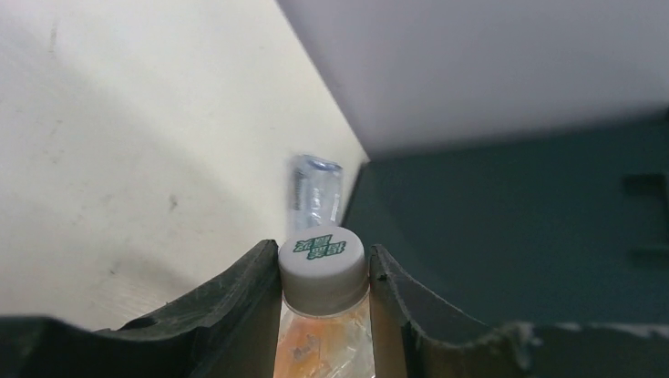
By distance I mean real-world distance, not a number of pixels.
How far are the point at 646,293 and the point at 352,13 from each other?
34.3 cm

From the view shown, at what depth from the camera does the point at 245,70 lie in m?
0.342

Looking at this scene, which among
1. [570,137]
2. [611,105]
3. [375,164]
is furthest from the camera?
[375,164]

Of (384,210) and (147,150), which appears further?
(384,210)

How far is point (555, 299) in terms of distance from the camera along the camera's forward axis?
32.0 cm

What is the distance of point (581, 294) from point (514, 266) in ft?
0.188

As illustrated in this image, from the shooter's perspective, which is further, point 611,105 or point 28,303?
point 611,105

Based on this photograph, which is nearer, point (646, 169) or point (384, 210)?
point (646, 169)

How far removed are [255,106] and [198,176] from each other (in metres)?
0.093

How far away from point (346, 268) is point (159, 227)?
18.9 cm

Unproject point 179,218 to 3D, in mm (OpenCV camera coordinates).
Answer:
(-110, 21, 280)

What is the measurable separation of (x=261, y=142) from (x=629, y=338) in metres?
0.343

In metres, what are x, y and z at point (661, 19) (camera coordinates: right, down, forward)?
(0.259, -0.134, 0.313)

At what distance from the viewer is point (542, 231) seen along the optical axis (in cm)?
36.1

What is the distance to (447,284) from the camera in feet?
1.223

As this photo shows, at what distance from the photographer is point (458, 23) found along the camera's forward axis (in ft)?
1.185

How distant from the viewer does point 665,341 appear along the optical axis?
0.032 m

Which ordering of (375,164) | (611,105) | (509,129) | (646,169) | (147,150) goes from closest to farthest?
(147,150) < (646,169) < (611,105) < (509,129) < (375,164)

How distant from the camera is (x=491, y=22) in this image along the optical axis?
0.352 m

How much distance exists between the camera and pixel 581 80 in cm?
37.7

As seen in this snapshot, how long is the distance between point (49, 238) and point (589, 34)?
0.422 m

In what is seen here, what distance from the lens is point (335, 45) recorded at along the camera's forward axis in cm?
41.7

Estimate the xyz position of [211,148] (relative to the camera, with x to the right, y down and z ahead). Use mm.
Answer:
(-95, -31, 307)
